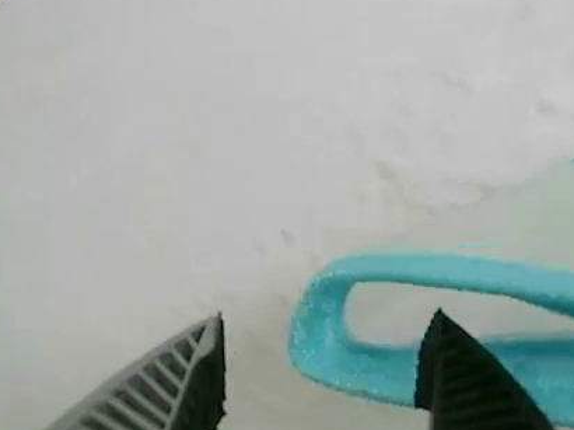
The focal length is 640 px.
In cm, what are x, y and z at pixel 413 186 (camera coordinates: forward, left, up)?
(30.5, -5.9, 1.3)

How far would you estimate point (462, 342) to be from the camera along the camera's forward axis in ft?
0.357

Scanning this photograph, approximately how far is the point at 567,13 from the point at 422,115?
77mm

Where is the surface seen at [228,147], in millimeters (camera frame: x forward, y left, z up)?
(318, 29, 34)

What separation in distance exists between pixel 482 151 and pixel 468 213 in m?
0.029

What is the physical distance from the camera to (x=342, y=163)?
0.310m

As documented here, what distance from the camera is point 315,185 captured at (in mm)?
311

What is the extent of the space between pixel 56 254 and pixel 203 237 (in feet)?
0.267

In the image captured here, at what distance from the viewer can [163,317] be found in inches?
12.67

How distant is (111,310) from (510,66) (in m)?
0.227

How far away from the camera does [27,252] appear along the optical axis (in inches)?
13.13

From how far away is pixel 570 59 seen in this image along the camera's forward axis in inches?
11.61

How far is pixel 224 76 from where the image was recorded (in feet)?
1.044

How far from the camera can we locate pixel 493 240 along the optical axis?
299 millimetres

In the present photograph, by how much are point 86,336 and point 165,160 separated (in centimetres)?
10.1

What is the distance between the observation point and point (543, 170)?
0.296 m

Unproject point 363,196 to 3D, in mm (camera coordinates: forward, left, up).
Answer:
(308, -36, 9)

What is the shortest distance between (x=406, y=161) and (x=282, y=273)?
0.263 feet
